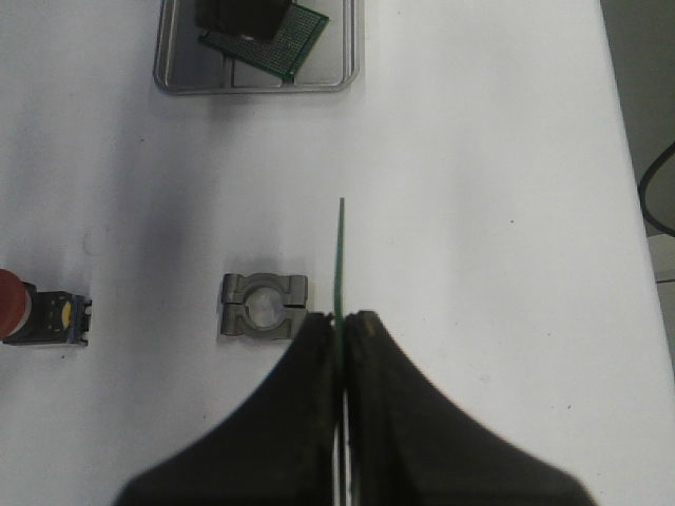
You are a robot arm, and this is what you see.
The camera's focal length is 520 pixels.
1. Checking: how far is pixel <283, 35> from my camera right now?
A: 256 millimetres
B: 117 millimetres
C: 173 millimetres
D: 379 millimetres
D
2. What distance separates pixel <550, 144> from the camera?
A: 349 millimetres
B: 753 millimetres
A
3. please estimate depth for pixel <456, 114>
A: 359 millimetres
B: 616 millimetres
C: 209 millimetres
A
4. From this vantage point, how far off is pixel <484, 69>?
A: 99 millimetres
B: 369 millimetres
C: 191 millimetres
B
